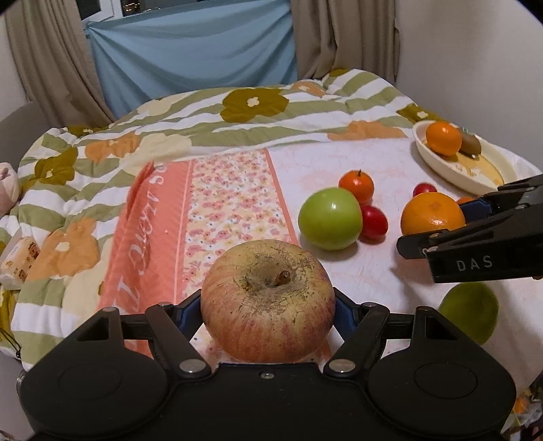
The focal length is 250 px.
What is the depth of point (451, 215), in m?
0.15
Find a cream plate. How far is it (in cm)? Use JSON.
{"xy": [481, 186], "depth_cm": 22.7}
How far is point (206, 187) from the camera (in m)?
0.31
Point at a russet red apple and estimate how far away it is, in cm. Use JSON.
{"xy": [268, 299], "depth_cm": 10.6}
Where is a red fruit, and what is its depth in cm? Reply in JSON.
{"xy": [374, 219], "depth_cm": 21.2}
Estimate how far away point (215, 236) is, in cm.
24.9
